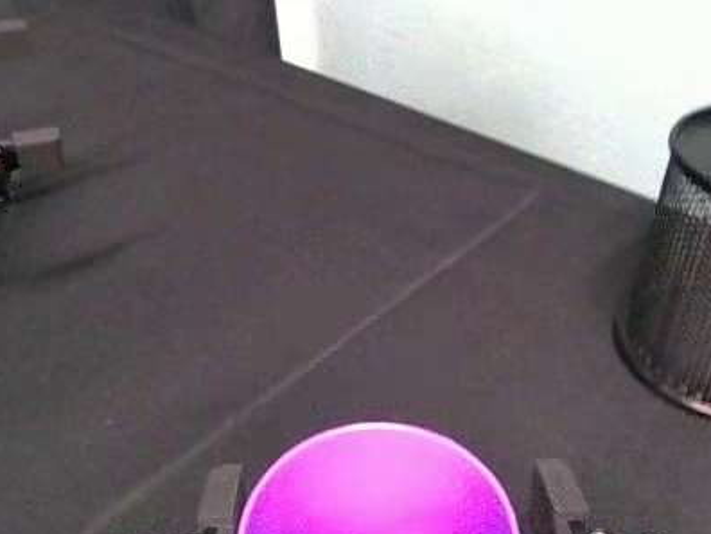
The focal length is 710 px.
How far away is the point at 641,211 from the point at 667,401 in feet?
0.46

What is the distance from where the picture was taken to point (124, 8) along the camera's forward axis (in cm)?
74.9

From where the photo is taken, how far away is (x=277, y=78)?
57.5cm

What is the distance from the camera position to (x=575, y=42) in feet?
2.30

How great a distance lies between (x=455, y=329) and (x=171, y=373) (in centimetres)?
13.1

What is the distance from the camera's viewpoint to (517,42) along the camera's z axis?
2.472 feet

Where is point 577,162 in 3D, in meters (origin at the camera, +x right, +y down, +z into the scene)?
(0.240, -0.113, 0.769)

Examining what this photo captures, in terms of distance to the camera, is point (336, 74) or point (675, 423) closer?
point (675, 423)

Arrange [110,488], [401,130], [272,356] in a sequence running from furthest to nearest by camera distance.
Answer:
[401,130]
[272,356]
[110,488]

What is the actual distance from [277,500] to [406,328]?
0.582ft

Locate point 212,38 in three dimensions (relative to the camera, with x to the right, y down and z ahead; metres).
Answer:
(-0.134, -0.214, 0.657)

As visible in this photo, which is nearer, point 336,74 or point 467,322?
point 467,322

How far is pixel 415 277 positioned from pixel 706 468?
155 mm

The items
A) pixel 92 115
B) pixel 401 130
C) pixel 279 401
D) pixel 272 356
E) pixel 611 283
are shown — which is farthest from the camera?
pixel 92 115

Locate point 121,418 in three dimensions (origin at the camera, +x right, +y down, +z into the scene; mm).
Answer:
(-99, 64, 295)

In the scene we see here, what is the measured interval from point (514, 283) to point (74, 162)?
0.31 meters

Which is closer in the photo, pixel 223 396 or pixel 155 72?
pixel 223 396

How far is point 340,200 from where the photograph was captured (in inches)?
16.66

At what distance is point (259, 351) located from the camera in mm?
324

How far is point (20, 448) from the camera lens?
0.28 metres

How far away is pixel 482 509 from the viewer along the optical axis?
16.3 centimetres

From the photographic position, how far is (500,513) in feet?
0.52
